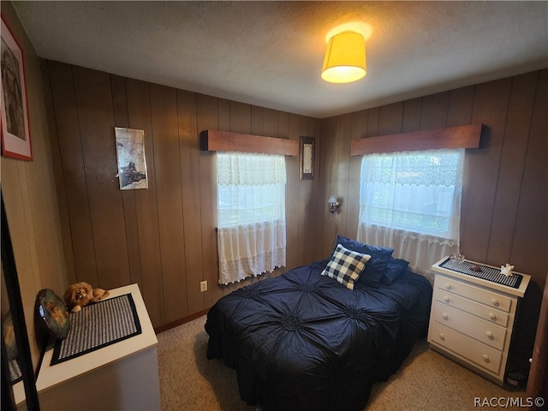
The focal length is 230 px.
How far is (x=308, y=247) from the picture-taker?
3.40 metres

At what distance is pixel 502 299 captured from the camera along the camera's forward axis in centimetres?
167

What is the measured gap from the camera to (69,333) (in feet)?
4.22

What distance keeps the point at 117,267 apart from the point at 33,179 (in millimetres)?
1019

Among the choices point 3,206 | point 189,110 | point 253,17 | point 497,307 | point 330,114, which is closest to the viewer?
point 3,206

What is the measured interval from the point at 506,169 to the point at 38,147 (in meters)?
3.29

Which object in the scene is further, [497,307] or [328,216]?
[328,216]

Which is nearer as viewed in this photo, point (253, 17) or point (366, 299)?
point (253, 17)

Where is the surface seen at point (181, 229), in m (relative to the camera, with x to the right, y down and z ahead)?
(-0.91, 0.23, 2.29)

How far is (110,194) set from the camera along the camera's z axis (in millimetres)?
1906

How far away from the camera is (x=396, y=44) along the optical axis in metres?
1.39

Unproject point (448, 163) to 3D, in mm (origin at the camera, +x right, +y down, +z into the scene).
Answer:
(1600, -381, 2139)

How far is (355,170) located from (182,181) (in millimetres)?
2015

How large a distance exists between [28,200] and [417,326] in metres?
2.80

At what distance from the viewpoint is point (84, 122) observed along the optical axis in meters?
1.75

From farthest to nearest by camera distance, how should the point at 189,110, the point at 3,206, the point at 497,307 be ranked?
the point at 189,110, the point at 497,307, the point at 3,206

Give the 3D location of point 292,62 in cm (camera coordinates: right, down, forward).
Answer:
(13, -101, 164)

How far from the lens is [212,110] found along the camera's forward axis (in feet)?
7.68

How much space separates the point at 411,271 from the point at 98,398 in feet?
8.64

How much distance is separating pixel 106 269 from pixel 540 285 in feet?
11.2

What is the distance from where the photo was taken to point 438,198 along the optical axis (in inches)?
87.1

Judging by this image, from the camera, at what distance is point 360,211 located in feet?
9.37
